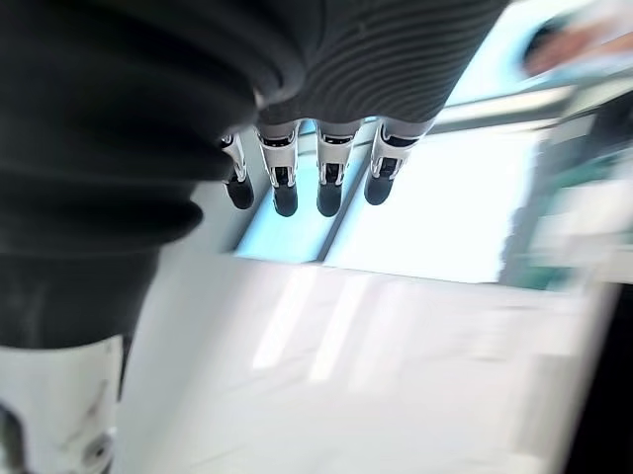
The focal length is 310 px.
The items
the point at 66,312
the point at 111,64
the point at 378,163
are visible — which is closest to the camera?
the point at 111,64

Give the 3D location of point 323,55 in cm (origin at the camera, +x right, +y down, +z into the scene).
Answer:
(0.4, -4.0, 6.2)

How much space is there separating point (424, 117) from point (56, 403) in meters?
0.14

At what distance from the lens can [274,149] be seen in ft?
0.41

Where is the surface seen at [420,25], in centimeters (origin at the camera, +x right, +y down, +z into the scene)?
(2.4, -4.6, 6.2)

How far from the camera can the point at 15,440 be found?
0.297 feet

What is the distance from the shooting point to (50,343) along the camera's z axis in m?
0.08

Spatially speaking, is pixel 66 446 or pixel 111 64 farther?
pixel 66 446

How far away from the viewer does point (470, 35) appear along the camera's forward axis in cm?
6.3

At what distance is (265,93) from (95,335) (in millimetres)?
72

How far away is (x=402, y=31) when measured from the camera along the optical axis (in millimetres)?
62

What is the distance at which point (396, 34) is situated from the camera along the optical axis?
63mm

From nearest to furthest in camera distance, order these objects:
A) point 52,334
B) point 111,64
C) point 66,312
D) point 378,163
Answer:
point 111,64
point 66,312
point 52,334
point 378,163

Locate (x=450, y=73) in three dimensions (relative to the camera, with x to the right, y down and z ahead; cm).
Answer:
(3.8, -4.7, 7.9)

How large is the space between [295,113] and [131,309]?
0.07 metres

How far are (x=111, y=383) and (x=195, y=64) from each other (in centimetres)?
9.4

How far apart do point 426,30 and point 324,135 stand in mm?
76

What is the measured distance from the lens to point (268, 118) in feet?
0.30

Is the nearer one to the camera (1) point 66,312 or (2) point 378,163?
(1) point 66,312

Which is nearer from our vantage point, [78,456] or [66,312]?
[66,312]

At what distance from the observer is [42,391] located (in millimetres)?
87

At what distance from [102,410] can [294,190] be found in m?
0.13

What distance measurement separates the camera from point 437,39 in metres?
0.07
